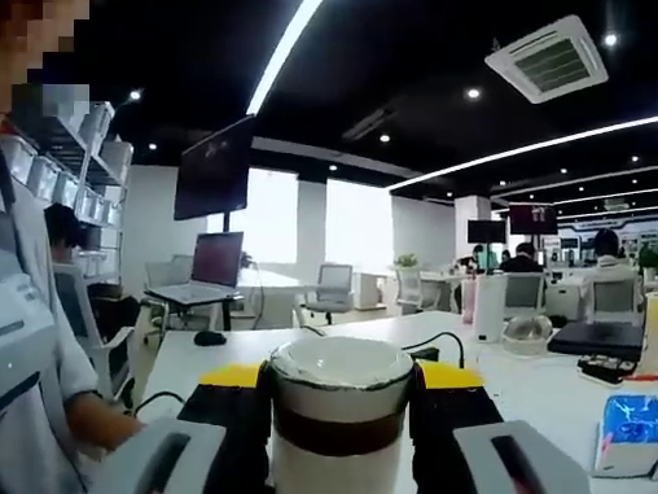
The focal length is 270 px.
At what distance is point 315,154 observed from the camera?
4564 mm

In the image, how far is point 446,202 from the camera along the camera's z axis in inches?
244.75

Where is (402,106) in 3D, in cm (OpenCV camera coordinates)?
(93.6, -180.4, 311.2)

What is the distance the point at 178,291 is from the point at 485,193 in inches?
248.82

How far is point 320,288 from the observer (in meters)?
3.02

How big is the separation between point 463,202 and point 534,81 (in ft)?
14.10

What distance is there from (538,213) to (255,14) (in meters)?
3.46

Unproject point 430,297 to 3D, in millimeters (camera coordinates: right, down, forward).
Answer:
(1357, 683, 3450)

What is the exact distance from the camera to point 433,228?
235.46 inches

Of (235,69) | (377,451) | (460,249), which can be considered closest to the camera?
(377,451)

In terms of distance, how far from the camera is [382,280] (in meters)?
4.84

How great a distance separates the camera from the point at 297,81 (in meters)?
2.72

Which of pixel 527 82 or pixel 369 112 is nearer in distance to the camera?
pixel 527 82

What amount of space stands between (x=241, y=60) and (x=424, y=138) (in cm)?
292.6

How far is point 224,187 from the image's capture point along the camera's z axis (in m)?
0.96

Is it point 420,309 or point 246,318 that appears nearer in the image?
point 246,318

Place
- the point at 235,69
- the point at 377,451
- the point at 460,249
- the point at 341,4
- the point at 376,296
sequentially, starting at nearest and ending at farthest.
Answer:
the point at 377,451
the point at 341,4
the point at 235,69
the point at 376,296
the point at 460,249

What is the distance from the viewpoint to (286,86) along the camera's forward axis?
9.224 feet

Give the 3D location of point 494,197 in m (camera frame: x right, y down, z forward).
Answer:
(3.830, -1.130, 5.458)

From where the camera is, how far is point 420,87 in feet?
8.68

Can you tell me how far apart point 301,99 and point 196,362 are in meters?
3.33

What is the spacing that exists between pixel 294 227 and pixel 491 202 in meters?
4.56

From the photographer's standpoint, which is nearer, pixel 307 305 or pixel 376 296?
pixel 307 305
